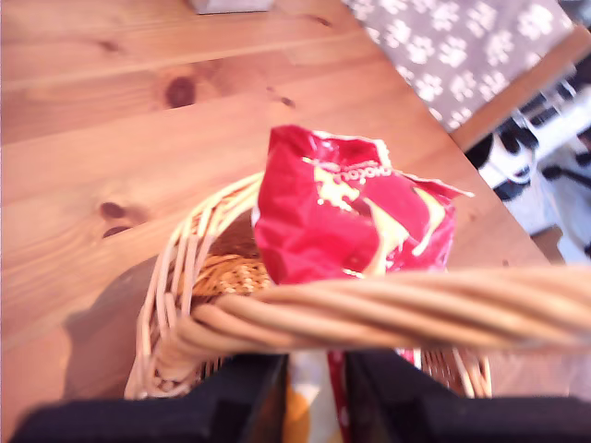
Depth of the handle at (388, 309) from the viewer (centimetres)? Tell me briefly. Depth: 7.7 centimetres.
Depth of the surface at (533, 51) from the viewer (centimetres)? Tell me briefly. Depth: 45.5 centimetres.
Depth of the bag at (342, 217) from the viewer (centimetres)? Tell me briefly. Depth: 11.5 centimetres.
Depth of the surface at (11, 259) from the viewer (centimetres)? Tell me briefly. Depth: 26.6 centimetres.
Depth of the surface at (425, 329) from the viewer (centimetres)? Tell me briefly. Depth: 7.4 centimetres.
